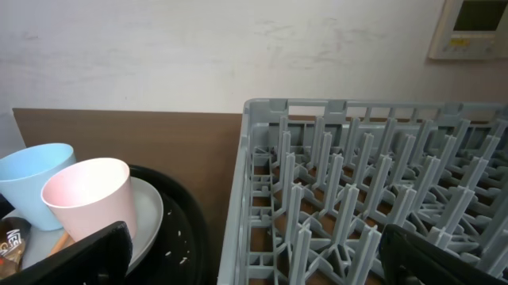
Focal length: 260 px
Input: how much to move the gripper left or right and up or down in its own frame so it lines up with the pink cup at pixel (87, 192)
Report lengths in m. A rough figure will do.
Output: Left by 0.18 m and down by 0.10 m
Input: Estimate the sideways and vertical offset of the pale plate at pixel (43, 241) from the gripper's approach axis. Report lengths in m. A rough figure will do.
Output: Left by 0.23 m and down by 0.15 m
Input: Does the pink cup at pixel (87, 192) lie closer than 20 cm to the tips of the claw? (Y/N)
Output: N
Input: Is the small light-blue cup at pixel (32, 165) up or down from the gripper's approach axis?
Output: Down
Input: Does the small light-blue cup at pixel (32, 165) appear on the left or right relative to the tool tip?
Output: Left
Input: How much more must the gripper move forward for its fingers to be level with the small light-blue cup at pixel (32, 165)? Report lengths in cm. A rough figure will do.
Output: 19 cm
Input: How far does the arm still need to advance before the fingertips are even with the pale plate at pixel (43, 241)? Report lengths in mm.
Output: 140 mm
